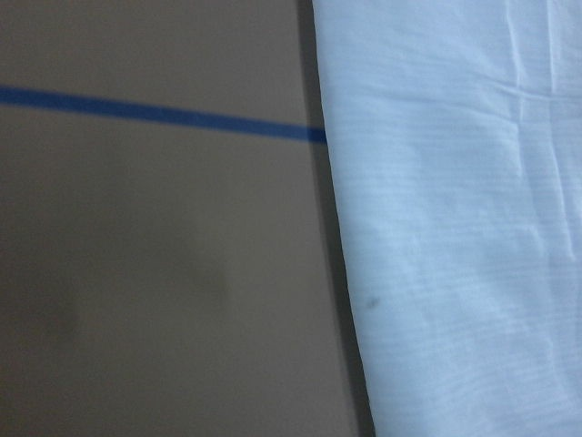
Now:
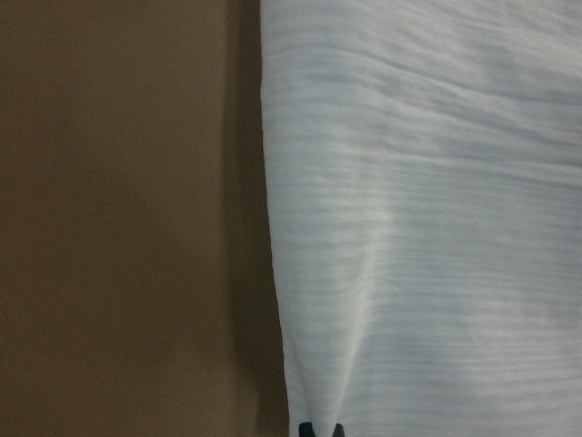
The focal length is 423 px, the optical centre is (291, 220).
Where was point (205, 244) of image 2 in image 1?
out of view
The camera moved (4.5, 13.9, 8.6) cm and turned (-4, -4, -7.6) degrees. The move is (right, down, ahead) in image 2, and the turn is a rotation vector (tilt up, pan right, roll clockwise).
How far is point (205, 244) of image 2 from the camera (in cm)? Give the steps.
In image 1: out of view, so can't triangulate
Depth ≈ 15.0 cm
